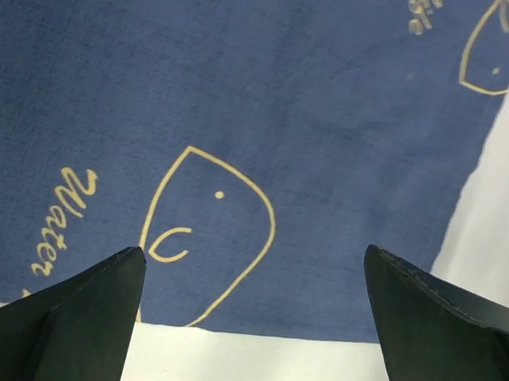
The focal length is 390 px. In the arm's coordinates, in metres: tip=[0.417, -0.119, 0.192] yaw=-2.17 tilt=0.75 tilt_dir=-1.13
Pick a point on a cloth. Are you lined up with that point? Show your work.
Cloth: pixel (259, 123)
Where the gripper would land if lowered straight down: (161, 183)
Gap right in the picture ≈ 0.082 m
Gap up in the picture ≈ 0.043 m
Picture right, in the arm's axes = (cos(yaw), sin(yaw)) = (cos(-2.17), sin(-2.17)) = (-0.564, -0.826)
Picture up, in the arm's axes = (-sin(yaw), cos(yaw)) = (0.826, -0.564)
Move = gap right × picture right + gap up × picture up = 0.082 × (-0.564, -0.826) + 0.043 × (0.826, -0.564) = (-0.011, -0.092) m
New position = tip + move = (0.417, -0.119) + (-0.011, -0.092) = (0.406, -0.211) m
Distance to move = √((-0.011)² + (-0.092)²) = 0.093 m
Lined up (within 0.02 m)? 0.093 ≥ 0.02, so no
